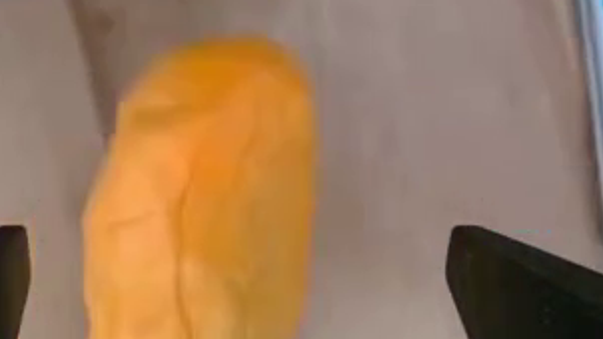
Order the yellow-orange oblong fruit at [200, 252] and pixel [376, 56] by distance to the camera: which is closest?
yellow-orange oblong fruit at [200, 252]
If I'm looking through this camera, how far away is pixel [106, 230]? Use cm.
14.4
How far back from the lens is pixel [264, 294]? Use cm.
14.9
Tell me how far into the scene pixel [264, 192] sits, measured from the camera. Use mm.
146
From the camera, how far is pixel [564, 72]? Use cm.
20.1
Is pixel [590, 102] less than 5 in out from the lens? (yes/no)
No
